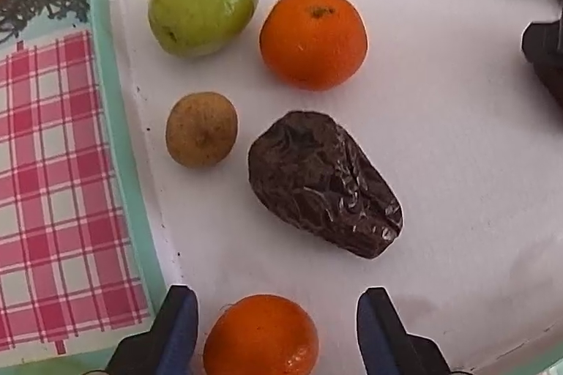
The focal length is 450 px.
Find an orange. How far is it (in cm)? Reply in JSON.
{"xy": [263, 346], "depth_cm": 11.9}
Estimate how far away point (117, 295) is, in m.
0.15
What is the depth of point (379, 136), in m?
0.17
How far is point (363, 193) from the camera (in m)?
0.14
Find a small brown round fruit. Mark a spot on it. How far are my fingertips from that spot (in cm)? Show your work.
Where the fingertips would meet: pixel (271, 296), depth ≈ 13.1 cm
Small brown round fruit: pixel (201, 124), depth ≈ 14.4 cm
Forward = object depth - fingertip depth = 14.4 - 13.1 = 1.3 cm
Right of the fingertips ≈ -2.3 cm
Down from the fingertips ≈ -5.3 cm
Distance = √(forward² + right² + down²) = √(1.3² + (-2.3)² + (-5.3)²) = 5.9 cm
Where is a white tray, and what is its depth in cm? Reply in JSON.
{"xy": [511, 263], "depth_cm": 16.4}
